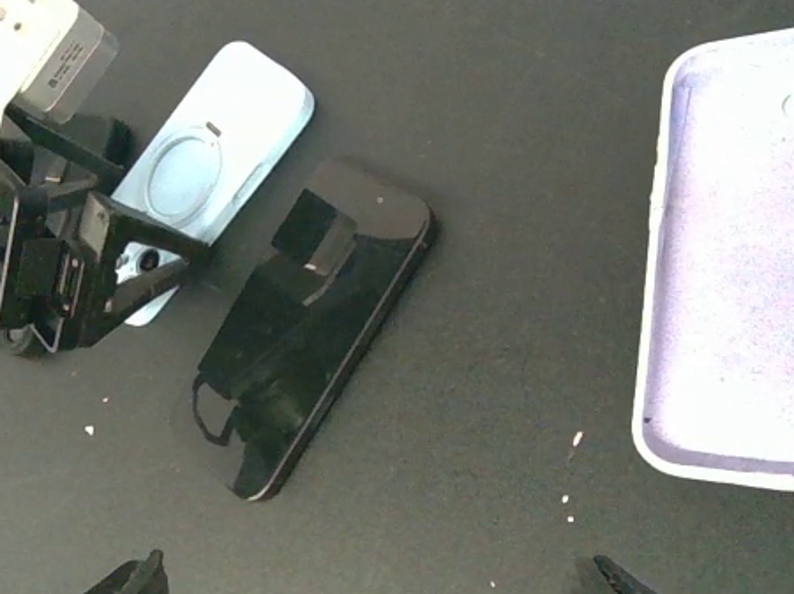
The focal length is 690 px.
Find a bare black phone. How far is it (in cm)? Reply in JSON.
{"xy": [341, 259], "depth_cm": 30.0}
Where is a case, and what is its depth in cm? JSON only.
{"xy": [775, 371], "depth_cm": 21.0}
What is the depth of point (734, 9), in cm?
24.7
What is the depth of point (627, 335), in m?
0.238
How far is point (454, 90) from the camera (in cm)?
29.9
